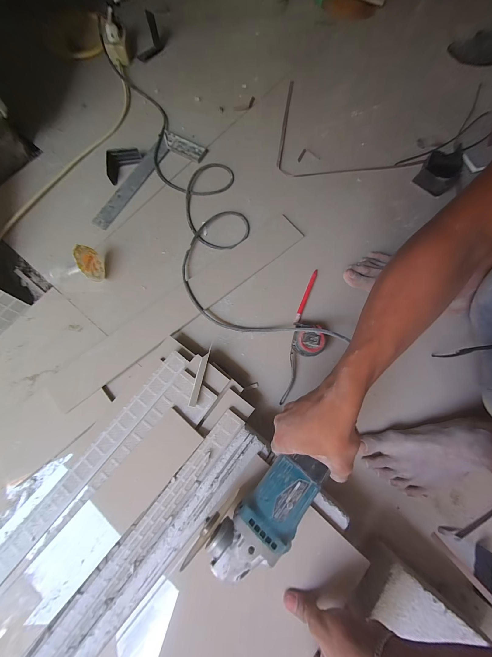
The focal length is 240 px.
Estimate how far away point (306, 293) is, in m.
0.510
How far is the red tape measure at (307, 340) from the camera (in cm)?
47.4
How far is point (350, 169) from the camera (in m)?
0.619
